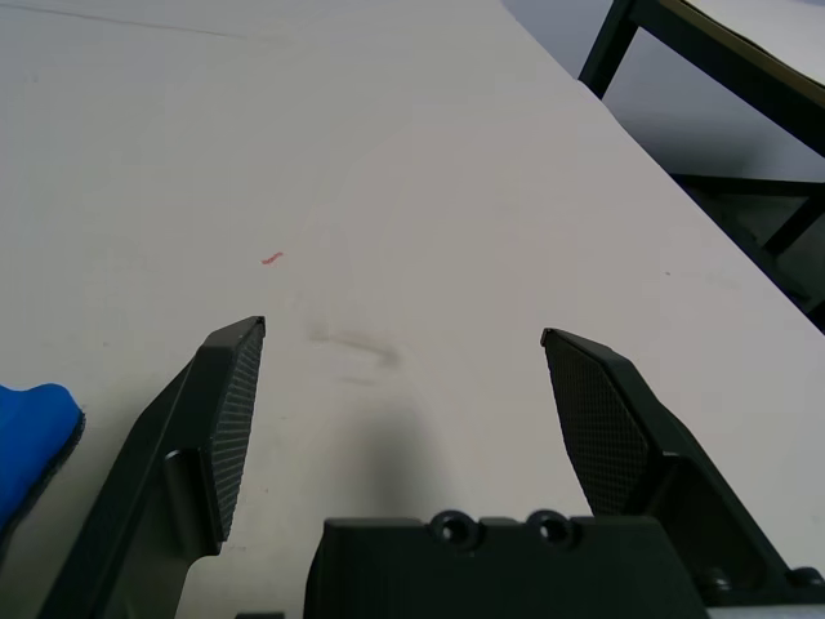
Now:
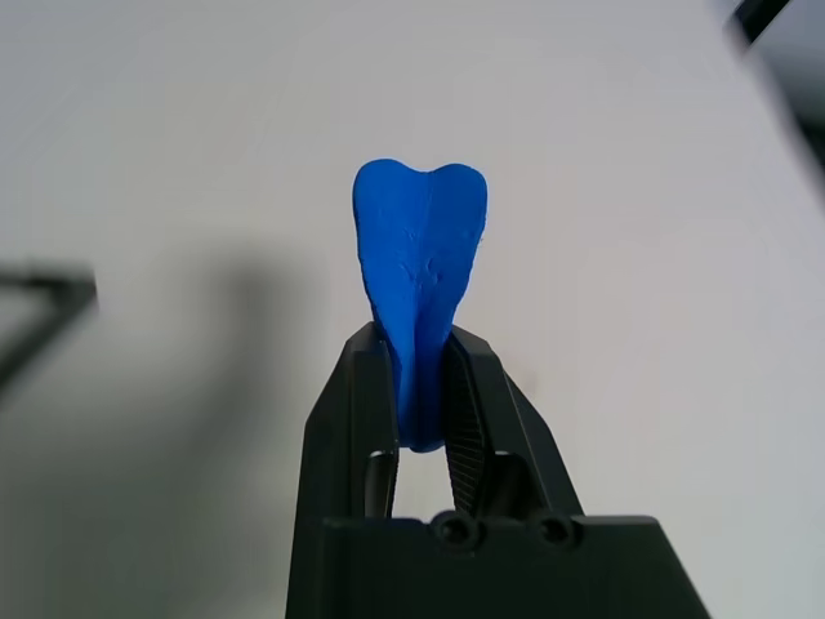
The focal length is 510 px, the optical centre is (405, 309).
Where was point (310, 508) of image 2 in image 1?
on the gripper
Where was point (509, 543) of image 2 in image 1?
on the gripper
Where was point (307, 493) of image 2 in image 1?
on the gripper
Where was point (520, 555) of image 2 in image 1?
on the gripper
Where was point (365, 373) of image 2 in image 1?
on the gripper
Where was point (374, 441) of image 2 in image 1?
on the gripper
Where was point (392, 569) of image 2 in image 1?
on the gripper
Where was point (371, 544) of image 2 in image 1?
on the gripper
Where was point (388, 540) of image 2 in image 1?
on the gripper
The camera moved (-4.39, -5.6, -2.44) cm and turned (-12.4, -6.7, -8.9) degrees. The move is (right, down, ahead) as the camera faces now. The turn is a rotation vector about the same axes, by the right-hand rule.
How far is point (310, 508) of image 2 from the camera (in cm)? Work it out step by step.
Same point in image 1: it moves with the camera, so can't triangulate
Depth by eye ≈ 7.7 cm
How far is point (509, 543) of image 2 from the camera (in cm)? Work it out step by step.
Same point in image 1: it moves with the camera, so can't triangulate
Depth by eye ≈ 6.5 cm
